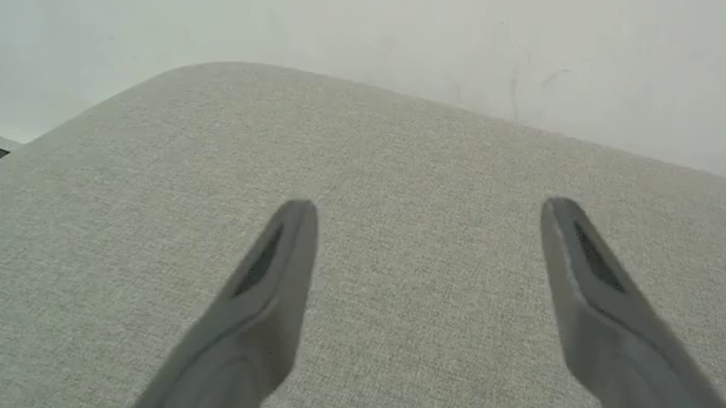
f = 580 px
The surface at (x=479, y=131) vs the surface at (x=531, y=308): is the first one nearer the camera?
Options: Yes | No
No
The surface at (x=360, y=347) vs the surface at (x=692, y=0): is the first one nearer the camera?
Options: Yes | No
Yes
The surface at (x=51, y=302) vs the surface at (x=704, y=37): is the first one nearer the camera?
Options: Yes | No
Yes
